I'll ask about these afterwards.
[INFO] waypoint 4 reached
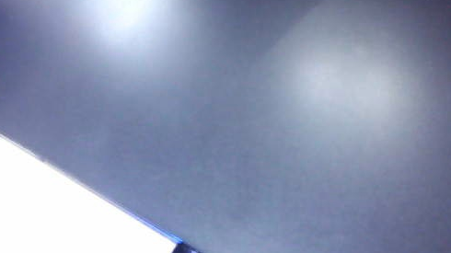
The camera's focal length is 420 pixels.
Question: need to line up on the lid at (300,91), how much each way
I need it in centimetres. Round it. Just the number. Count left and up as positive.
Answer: -3, +2

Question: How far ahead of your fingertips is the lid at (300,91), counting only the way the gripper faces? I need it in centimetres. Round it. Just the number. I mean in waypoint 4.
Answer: 3

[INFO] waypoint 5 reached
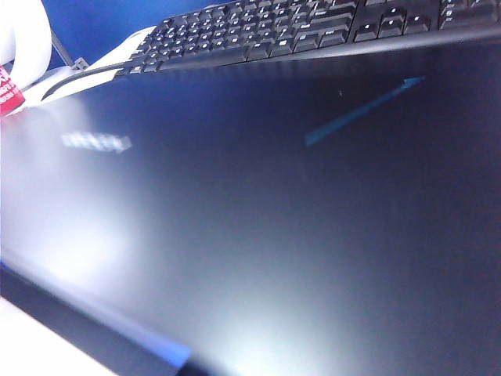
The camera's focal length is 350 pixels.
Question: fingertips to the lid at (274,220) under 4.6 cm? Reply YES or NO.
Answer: NO.

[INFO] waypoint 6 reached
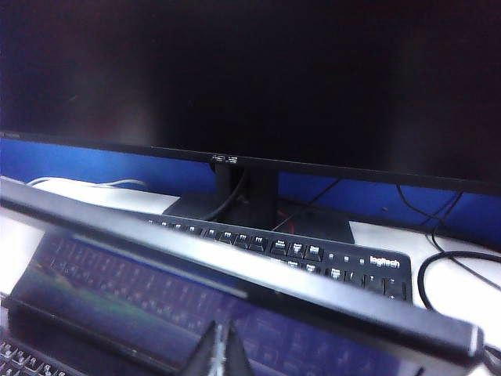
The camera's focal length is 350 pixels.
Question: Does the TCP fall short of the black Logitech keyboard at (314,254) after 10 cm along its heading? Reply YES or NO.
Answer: YES.

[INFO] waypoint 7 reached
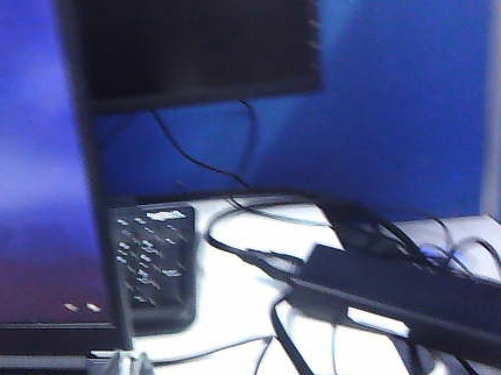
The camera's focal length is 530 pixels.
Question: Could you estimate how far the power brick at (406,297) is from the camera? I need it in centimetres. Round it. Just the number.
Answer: 34

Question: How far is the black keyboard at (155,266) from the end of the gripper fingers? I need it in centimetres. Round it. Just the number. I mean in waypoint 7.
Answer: 32

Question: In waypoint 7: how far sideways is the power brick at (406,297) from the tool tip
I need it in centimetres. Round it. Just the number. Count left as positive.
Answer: -15

